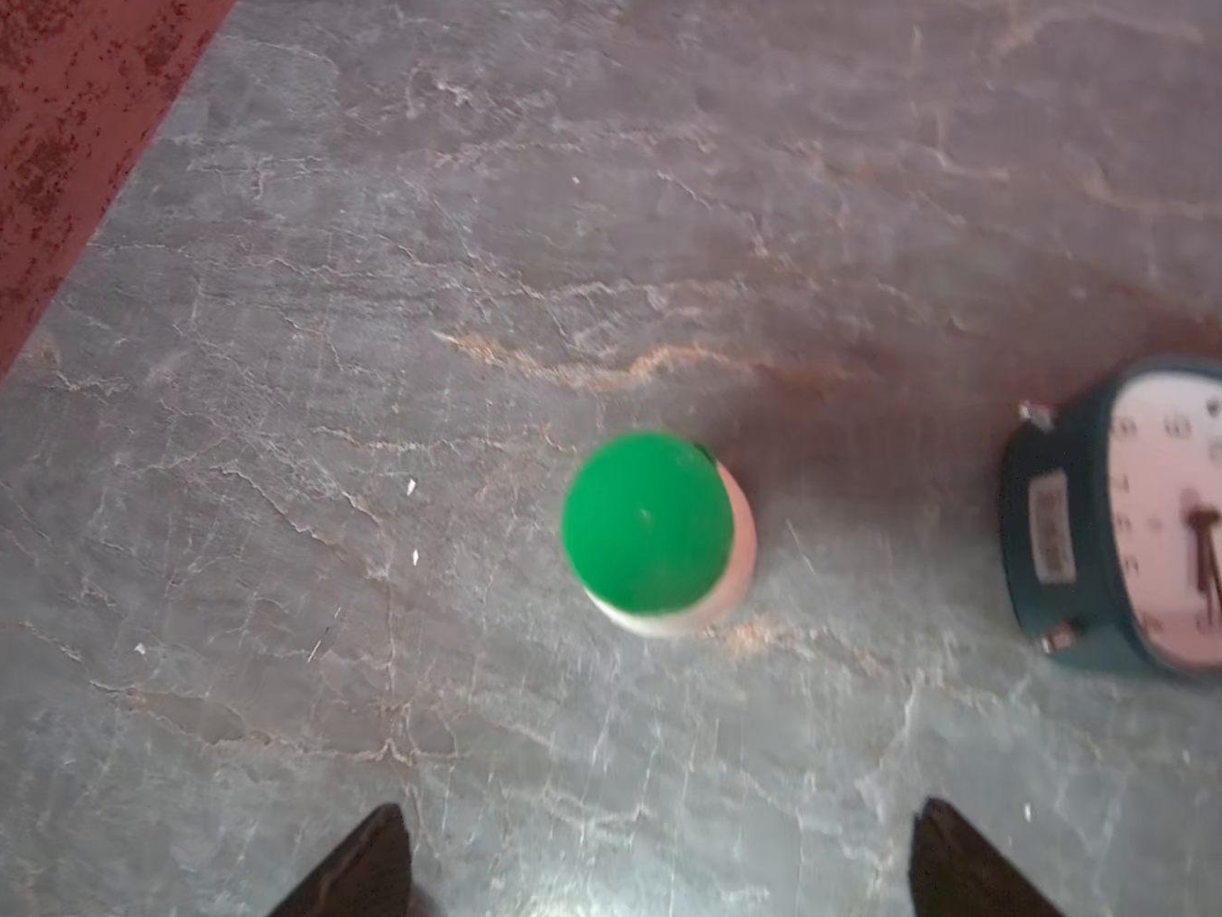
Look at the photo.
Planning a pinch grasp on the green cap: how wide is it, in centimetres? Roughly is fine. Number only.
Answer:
4
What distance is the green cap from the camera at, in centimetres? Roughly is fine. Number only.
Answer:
14
